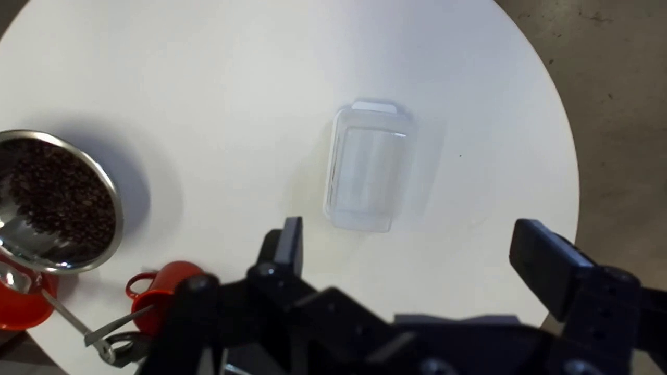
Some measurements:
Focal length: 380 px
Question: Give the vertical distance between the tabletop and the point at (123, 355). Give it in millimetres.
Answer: approximately 116mm

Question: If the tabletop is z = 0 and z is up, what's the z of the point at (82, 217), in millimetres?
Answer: approximately 21mm

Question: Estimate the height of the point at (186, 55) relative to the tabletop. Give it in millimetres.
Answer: approximately 0mm

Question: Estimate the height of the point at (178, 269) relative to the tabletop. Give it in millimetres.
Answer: approximately 21mm

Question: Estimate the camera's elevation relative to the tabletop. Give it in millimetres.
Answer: approximately 509mm

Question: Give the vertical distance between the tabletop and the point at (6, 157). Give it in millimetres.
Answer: approximately 30mm

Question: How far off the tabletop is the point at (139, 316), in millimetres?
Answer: approximately 91mm

